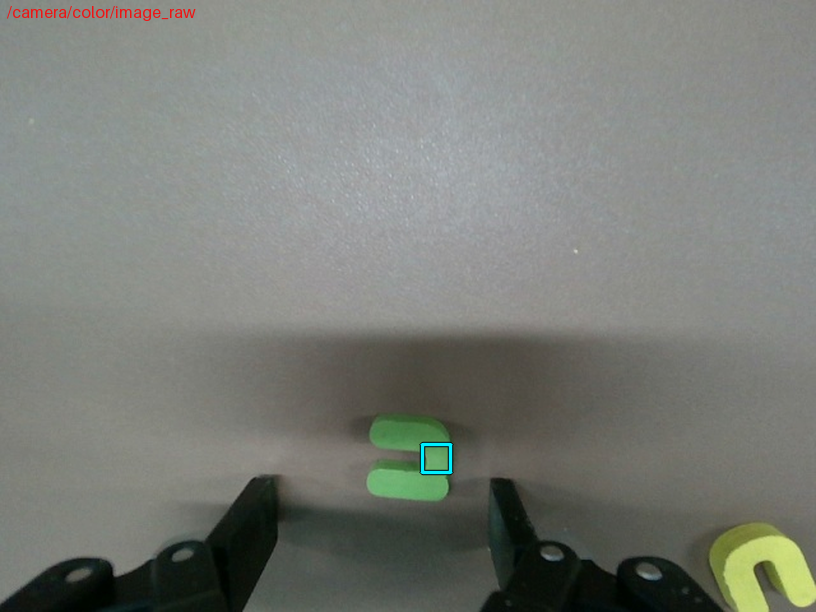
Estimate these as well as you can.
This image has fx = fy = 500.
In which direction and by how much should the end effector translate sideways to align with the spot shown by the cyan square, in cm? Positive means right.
1.8
